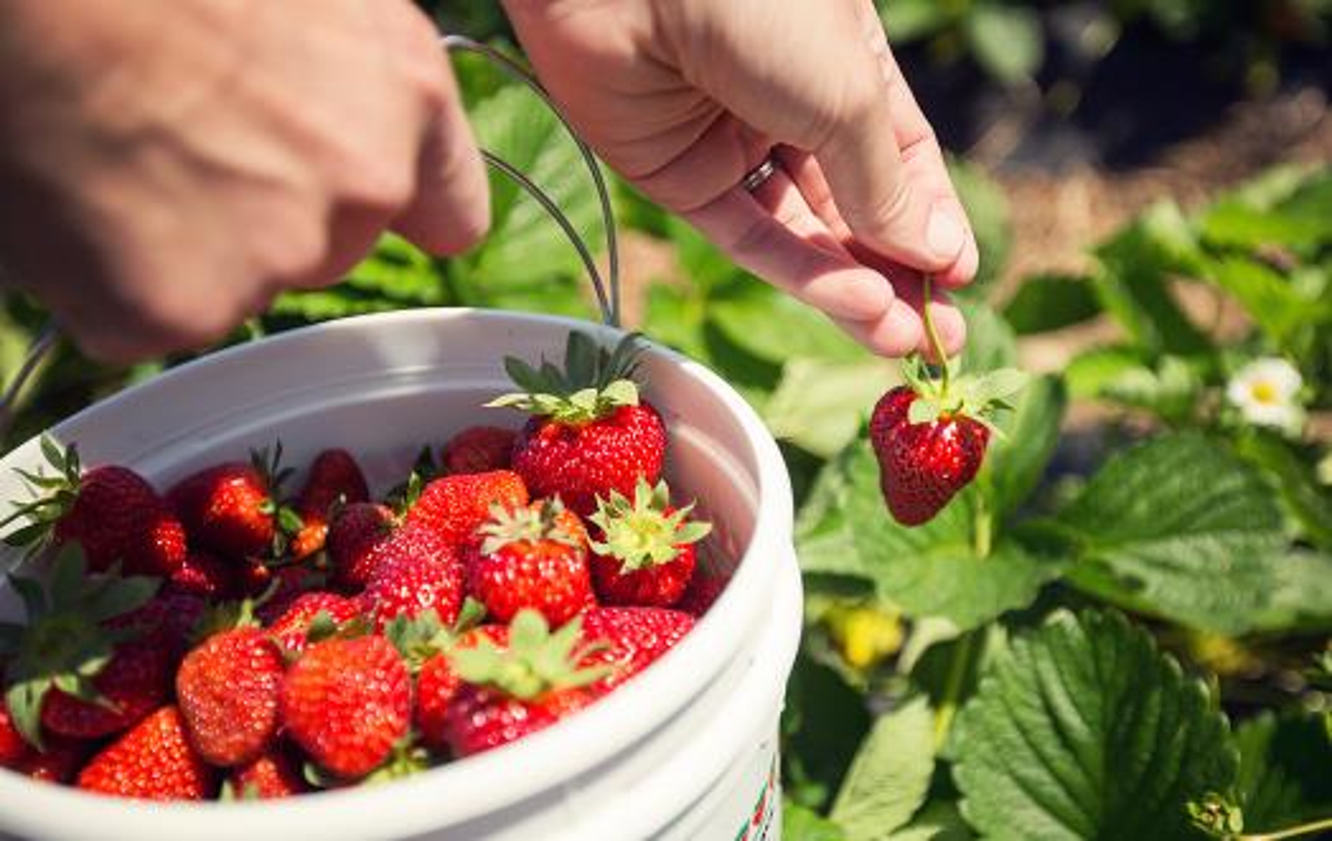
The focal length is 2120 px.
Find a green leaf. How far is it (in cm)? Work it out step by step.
Position in the image: (913, 552)
Opposite edges: (807, 504), (1033, 598)
Size in the image = √((1033 - 807)² + (598 - 504)²) = 245 px
True size ≈ 7.4 cm
Depth = focal length × true size / size in the image = 2120 × 7.4 / 245 = 64.0 cm
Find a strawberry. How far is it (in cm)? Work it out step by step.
Position in the image: (934, 433)
Opposite edges: (893, 517), (962, 377)
Size in the image = √((962 - 893)² + (517 - 377)²) = 156 px
True size ≈ 4.1 cm
Depth = focal length × true size / size in the image = 2120 × 4.1 / 156 = 55.7 cm
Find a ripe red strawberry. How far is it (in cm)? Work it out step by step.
Position in the image: (585, 425)
Opposite edges: (570, 334), (596, 509)
Size in the image = √((596 - 570)² + (509 - 334)²) = 177 px
True size ≈ 4.5 cm
Depth = focal length × true size / size in the image = 2120 × 4.5 / 177 = 53.9 cm
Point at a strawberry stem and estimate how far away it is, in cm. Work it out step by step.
Position in the image: (934, 331)
Opposite edges: (926, 275), (946, 395)
Size in the image = √((946 - 926)² + (395 - 275)²) = 122 px
True size ≈ 3.2 cm
Depth = focal length × true size / size in the image = 2120 × 3.2 / 122 = 55.6 cm
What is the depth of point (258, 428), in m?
0.587
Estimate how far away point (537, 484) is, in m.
0.552
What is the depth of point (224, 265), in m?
0.431
